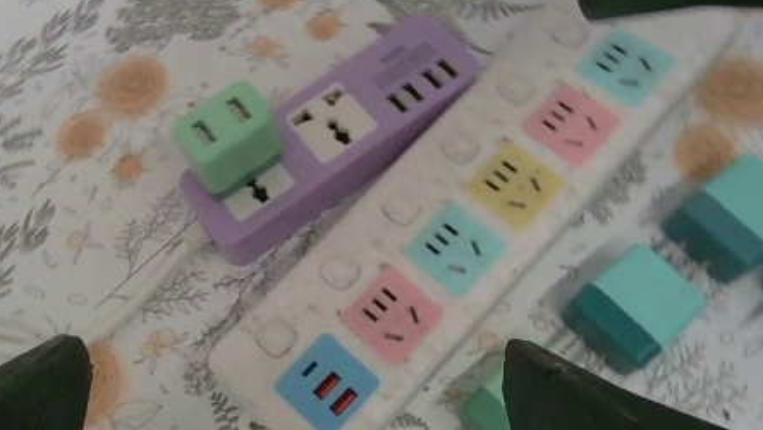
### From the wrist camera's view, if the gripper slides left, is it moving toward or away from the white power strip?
away from

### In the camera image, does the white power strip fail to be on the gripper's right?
no

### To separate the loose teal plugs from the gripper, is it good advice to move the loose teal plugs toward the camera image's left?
no

